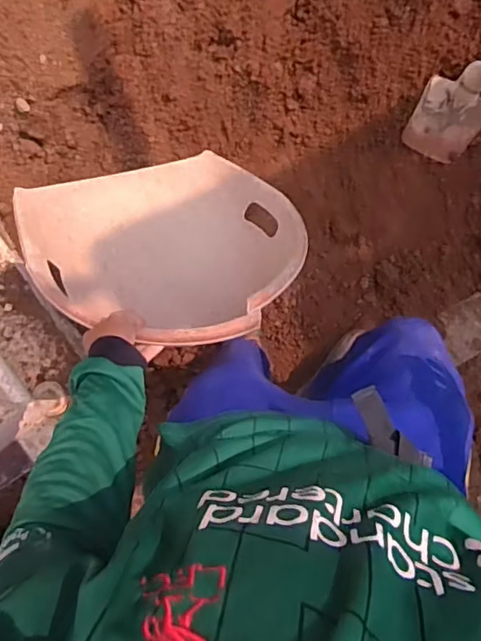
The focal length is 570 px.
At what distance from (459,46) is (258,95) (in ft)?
1.557

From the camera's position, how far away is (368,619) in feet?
0.814

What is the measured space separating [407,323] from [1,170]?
1054mm

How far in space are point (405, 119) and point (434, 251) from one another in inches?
12.72

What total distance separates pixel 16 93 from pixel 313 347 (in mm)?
951

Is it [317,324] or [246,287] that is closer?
[246,287]

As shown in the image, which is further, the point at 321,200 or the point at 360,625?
the point at 321,200

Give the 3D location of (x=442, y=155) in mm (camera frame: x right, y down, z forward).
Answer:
(480, -394, 1371)

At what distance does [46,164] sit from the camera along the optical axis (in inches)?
54.73

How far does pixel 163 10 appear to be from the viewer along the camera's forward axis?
1.316 metres

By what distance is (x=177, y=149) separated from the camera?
1.408 meters

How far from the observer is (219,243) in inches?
38.23

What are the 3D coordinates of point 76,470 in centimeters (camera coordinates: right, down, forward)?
(-14.4, 13.2, 49.7)

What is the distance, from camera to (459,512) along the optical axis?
407mm

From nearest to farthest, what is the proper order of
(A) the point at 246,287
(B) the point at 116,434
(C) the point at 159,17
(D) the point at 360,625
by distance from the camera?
(D) the point at 360,625 < (B) the point at 116,434 < (A) the point at 246,287 < (C) the point at 159,17

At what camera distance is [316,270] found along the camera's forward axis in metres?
1.415

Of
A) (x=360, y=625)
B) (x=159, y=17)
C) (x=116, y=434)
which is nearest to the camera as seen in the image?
(x=360, y=625)

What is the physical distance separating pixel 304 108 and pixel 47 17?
0.634 meters

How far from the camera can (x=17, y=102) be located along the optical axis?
1370mm

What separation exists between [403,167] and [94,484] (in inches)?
45.38

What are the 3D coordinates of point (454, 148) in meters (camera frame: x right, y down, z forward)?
(0.505, -0.407, 1.360)

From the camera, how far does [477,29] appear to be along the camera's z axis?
1321 millimetres

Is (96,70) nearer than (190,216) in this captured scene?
No
